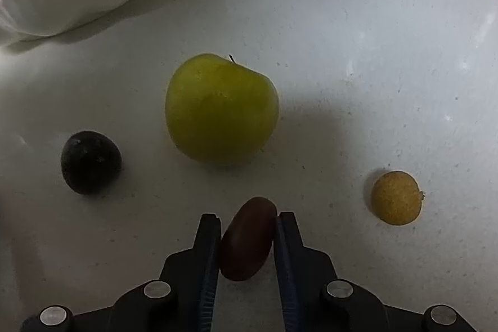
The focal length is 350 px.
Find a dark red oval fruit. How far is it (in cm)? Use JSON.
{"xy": [246, 242], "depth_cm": 11.4}
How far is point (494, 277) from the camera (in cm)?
12.1
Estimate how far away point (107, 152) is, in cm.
14.6
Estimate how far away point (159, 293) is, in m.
0.075
